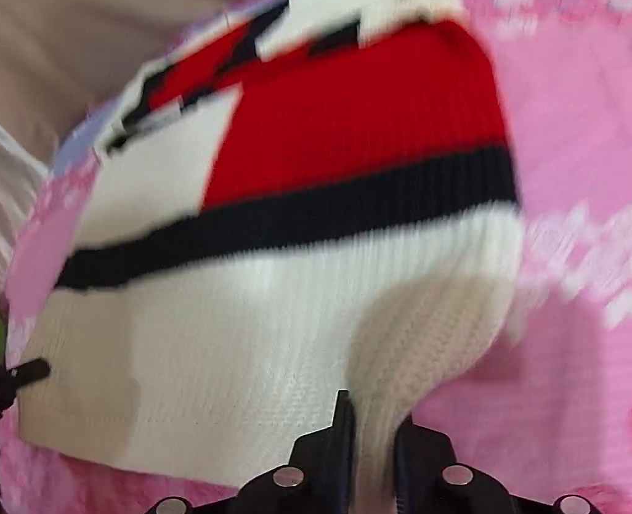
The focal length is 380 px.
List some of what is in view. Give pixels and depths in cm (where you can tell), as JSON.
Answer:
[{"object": "sweater", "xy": [279, 203], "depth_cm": 22.5}, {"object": "white hem", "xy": [390, 376]}]

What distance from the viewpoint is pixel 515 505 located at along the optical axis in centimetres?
6.0

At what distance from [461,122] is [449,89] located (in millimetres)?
32

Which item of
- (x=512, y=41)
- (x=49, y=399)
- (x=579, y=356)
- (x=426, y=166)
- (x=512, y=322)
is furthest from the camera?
(x=49, y=399)

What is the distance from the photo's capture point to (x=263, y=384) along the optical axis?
0.18 meters

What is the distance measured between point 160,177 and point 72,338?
0.531 feet

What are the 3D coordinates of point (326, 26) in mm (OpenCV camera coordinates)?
(2, -219, 314)

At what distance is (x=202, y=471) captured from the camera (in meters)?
0.17

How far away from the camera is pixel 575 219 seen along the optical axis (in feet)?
0.49

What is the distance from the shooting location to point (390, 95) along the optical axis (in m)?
0.22

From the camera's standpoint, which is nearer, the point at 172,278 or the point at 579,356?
the point at 579,356

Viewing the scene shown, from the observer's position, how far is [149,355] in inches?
9.04

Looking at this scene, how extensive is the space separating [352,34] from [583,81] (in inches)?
7.35

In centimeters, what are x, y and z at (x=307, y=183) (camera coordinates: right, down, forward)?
(-0.6, -4.3, 22.1)

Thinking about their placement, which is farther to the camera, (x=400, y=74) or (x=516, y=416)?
(x=400, y=74)

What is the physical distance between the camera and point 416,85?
219 millimetres

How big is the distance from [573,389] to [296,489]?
118 millimetres

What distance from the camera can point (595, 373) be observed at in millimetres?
118
